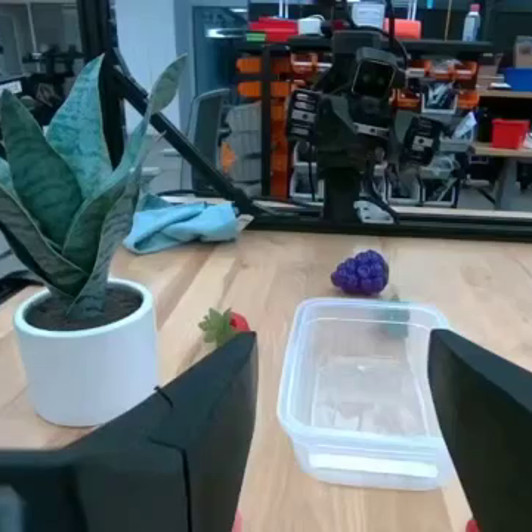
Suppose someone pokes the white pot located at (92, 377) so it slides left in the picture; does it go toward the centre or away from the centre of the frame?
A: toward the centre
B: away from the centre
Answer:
B
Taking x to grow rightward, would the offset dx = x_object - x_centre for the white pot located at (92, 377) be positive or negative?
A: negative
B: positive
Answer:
A
